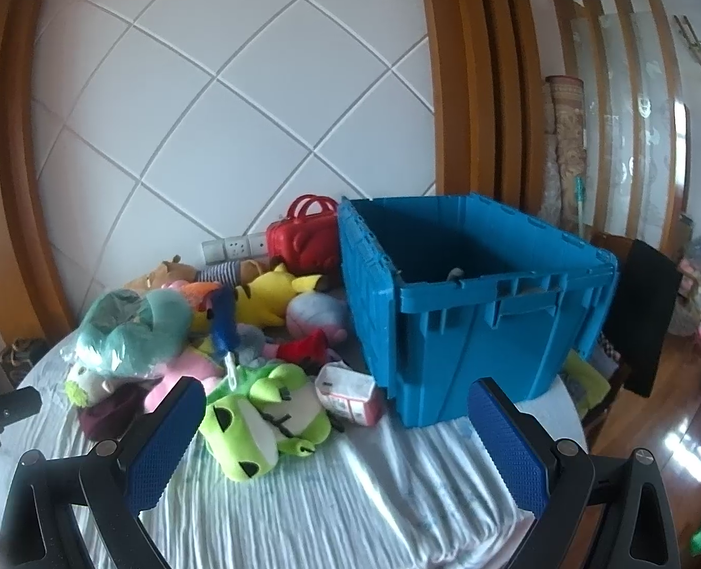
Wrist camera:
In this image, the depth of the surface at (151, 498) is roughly 6.0 centimetres.
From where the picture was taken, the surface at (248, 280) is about 88.5 centimetres away.
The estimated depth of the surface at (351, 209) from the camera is 69.3 centimetres.
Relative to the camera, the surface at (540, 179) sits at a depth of 111.1 centimetres.
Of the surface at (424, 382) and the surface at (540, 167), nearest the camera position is the surface at (424, 382).
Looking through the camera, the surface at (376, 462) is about 45.3 centimetres away.
